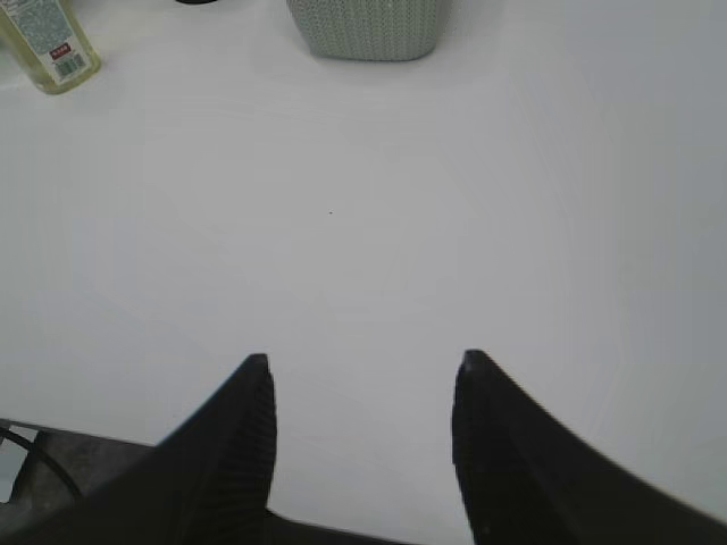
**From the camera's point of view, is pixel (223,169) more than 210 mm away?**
Yep.

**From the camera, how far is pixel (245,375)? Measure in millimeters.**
It's 105 mm away.

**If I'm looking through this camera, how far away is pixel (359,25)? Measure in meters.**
The camera is 0.465 m from pixel (359,25).

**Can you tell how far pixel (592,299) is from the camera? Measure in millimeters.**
Approximately 359 mm.

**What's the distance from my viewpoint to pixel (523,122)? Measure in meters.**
Its depth is about 0.447 m.

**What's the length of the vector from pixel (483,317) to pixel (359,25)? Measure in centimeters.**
26.6 cm or so.

